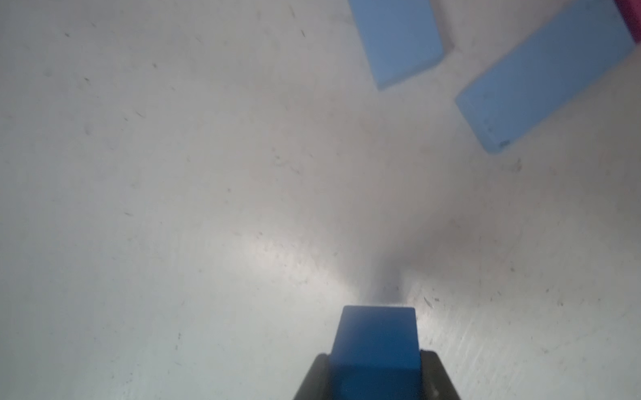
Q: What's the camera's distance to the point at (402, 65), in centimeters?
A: Looks like 10 centimeters.
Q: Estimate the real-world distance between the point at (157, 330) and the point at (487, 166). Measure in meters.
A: About 0.18 meters, straight-line.
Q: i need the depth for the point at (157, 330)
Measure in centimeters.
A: It's 15 centimeters away.
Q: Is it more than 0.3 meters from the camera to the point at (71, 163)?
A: No
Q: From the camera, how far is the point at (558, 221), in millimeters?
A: Close to 115 millimeters.
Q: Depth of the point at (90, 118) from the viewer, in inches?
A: 5 inches, roughly.
